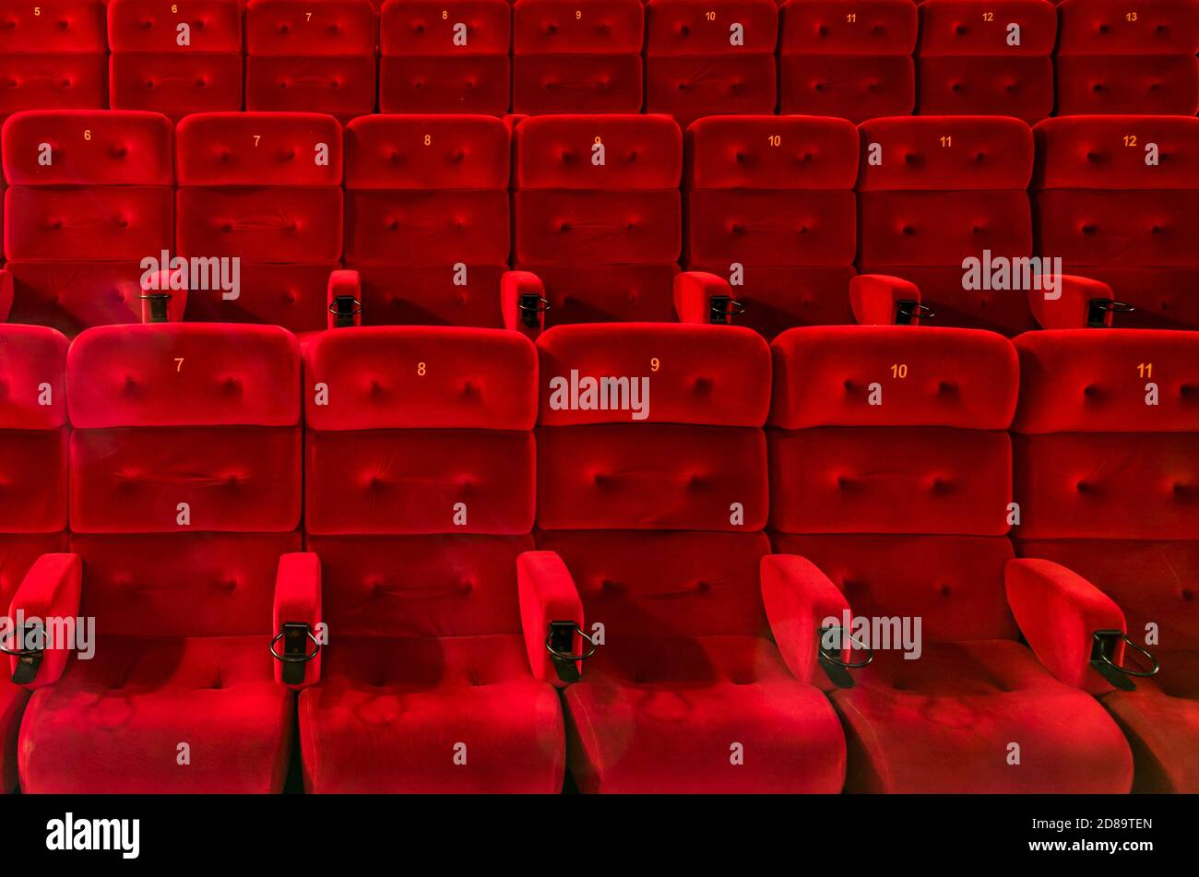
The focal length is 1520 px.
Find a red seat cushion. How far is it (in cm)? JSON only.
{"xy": [976, 726], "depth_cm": 268.8}
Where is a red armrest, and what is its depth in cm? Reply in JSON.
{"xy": [299, 612], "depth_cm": 264.6}
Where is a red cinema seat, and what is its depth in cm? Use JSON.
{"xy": [168, 564], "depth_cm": 291.0}
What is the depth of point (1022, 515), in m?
3.041
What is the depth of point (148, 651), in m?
2.854
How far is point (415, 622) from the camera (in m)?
2.973
